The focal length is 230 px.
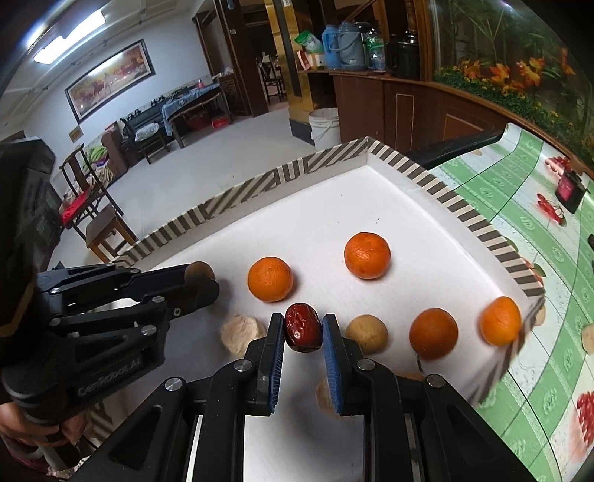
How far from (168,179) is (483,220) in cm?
275.5

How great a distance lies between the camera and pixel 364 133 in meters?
1.27

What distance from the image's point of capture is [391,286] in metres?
0.15

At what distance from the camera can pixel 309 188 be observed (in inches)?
8.56

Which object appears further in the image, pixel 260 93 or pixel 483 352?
pixel 260 93

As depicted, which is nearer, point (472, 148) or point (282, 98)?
point (472, 148)

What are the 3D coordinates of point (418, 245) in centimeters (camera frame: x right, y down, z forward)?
(9.6, -1.5, 16.6)

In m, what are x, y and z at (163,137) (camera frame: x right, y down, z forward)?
(-2.121, -1.993, 2.730)

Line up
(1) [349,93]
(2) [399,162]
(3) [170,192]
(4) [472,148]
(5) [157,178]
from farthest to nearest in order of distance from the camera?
1. (5) [157,178]
2. (3) [170,192]
3. (1) [349,93]
4. (4) [472,148]
5. (2) [399,162]

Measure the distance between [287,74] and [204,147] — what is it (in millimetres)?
1498

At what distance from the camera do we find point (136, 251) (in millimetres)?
165

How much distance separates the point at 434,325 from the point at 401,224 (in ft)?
0.33

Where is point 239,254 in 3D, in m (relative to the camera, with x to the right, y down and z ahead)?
(-0.049, -0.008, 0.185)

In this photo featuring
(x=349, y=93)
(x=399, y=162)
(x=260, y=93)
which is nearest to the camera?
(x=399, y=162)

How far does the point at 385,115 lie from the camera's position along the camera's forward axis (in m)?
1.05

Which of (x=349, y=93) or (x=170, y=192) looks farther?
(x=170, y=192)

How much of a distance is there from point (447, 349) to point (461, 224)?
0.350 ft

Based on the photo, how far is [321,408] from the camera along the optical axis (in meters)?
0.11

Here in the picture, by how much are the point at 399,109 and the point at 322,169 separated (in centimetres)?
122.9

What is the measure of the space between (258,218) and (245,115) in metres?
3.74

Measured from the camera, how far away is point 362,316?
12.6 cm

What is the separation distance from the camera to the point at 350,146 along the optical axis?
20.2 cm

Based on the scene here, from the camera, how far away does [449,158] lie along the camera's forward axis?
0.810 feet
